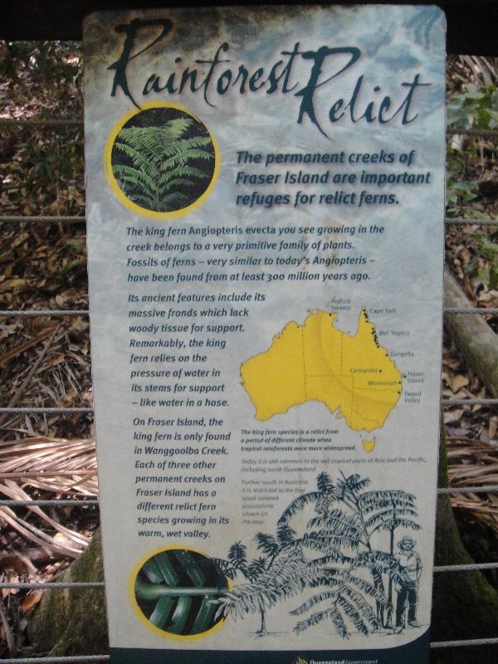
Operator: Is the yellow circle border at x=119, y=189 small enough across to fit a 0.3 meters opening? (yes/no)
Robot: yes
Operator: width of the circular leaf photo at x=162, y=160, in metres? Use a full sentence.
Robot: Side to side, the width of the circular leaf photo at x=162, y=160 is about 0.120 meters.
Operator: Estimate, in the real 3D scene, the distance from the circular leaf photo at x=162, y=160 to the yellow circle border at x=119, y=189. In metres, please. Use a full sentence.
Robot: Going straight from the circular leaf photo at x=162, y=160 to the yellow circle border at x=119, y=189 covers 0.056 meters.
